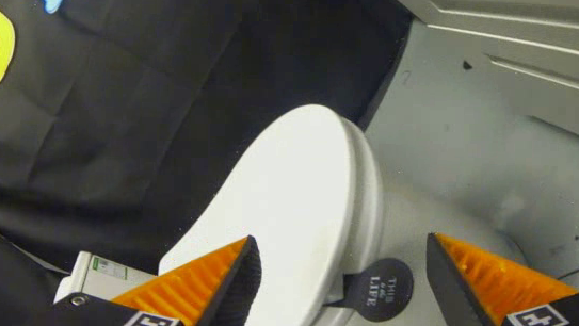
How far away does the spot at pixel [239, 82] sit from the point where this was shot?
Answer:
106.8 centimetres.
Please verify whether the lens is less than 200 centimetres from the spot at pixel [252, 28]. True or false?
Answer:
True.
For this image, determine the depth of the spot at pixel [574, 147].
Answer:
47.6 centimetres.
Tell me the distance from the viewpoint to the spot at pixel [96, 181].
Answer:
103.6 centimetres.
